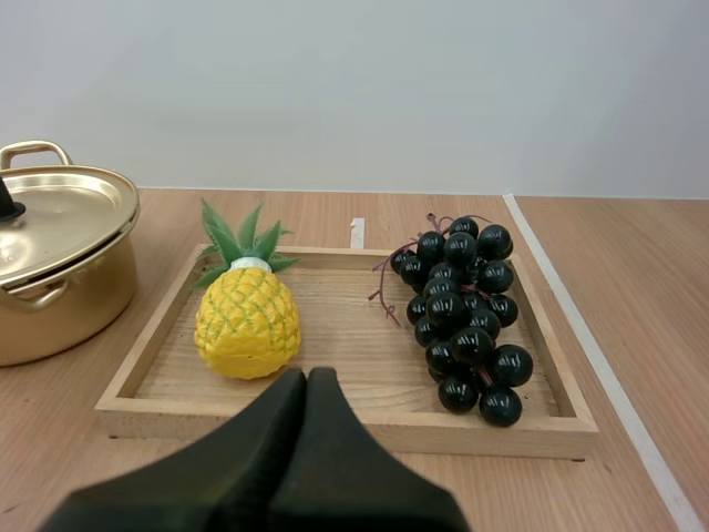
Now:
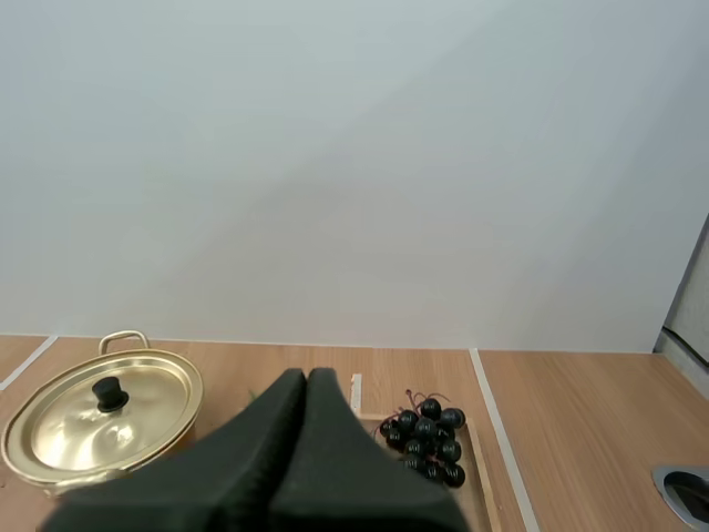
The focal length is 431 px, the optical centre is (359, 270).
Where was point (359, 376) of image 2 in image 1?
[361, 220]
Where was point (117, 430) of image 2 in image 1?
[3, 242]
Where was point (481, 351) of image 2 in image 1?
[518, 197]
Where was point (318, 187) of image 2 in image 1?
out of view
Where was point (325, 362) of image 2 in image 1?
[316, 207]
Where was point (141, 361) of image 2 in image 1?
[54, 179]
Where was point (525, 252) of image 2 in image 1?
[593, 42]
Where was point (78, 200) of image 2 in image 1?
out of view
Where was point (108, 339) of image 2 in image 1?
[10, 151]
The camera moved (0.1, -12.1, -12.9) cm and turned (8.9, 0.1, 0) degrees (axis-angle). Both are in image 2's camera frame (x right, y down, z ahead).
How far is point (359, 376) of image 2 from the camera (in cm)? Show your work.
Match in image 1: (361, 220)
Lens distortion: small
With the camera's turn undone = (361, 220) rotated by (-8.9, -0.1, 0) degrees = (360, 287)
Disparity in y = 287 - 376 = -89 px
Pixels from centre = 287 - 270 = 17 px
Depth = (focal length · move down - pixels from centre · move ahead) / disparity = (431 · (-12.1) - 17 · (-12.9)) / (-89) = (-5215.1 - (-219.3)) / (-89) = -4995.8 / (-89) = 56.1 cm
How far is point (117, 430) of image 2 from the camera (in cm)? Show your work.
Match in image 1: (3, 242)
Lens distortion: small
With the camera's turn undone = (3, 242) rotated by (-8.9, -0.1, 0) degrees = (1, 309)
Disparity in y = 309 - 430 = -121 px
Pixels from centre = 309 - 270 = 39 px
Depth = (focal length · move down - pixels from centre · move ahead) / disparity = (431 · (-12.1) - 39 · (-12.9)) / (-121) = (-5215.1 - (-503.1)) / (-121) = -4712 / (-121) = 38.9 cm
